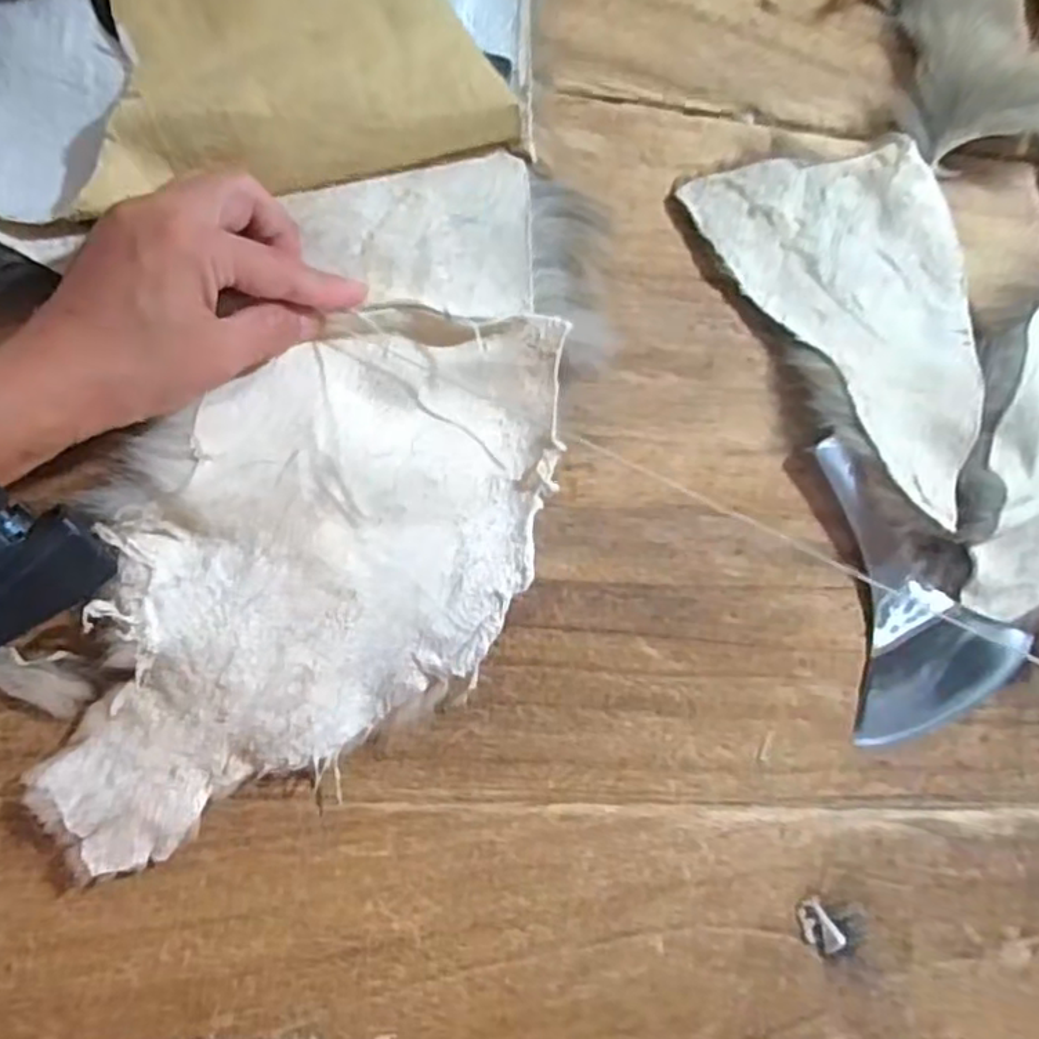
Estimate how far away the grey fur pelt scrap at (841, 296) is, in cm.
35.5
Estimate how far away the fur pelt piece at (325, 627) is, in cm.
29.9
